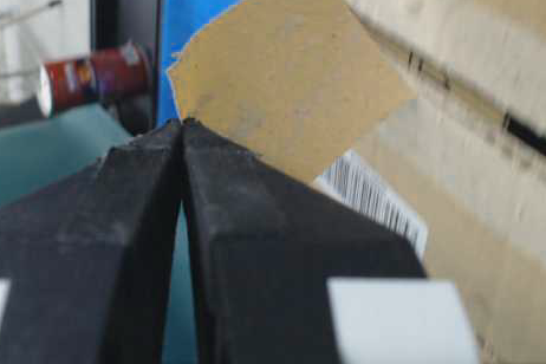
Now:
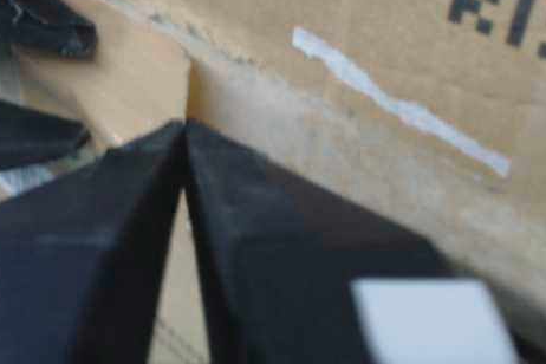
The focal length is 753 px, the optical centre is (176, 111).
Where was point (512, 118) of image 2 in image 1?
out of view
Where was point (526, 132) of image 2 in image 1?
out of view
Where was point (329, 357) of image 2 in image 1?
on the gripper
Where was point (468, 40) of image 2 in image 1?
out of view
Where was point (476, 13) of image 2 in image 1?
out of view
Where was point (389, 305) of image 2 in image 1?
on the gripper
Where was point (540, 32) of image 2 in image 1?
out of view
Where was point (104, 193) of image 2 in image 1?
on the gripper
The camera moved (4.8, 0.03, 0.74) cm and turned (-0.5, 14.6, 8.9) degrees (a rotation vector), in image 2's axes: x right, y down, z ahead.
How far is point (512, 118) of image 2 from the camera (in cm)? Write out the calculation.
Match in image 1: out of view, so can't triangulate
Estimated depth ~ 9.8 cm
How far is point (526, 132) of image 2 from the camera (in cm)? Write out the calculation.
Match in image 1: out of view, so can't triangulate
Estimated depth ~ 9.7 cm
